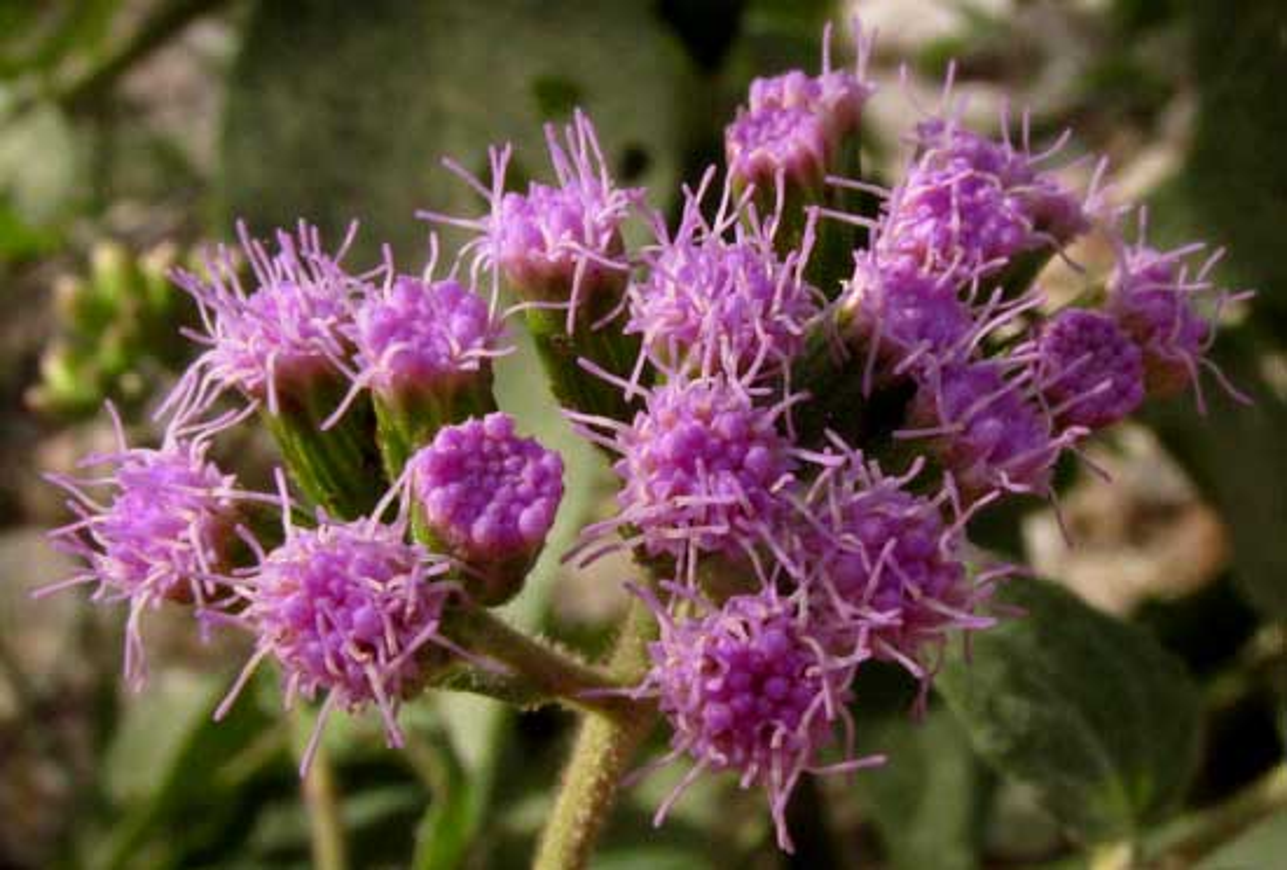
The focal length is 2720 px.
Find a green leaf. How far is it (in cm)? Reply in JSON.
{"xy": [1077, 712], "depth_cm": 12.9}
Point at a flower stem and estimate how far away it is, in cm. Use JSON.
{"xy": [532, 667], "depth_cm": 10.5}
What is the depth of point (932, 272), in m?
0.109
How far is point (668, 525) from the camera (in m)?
0.101
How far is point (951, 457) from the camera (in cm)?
10.5
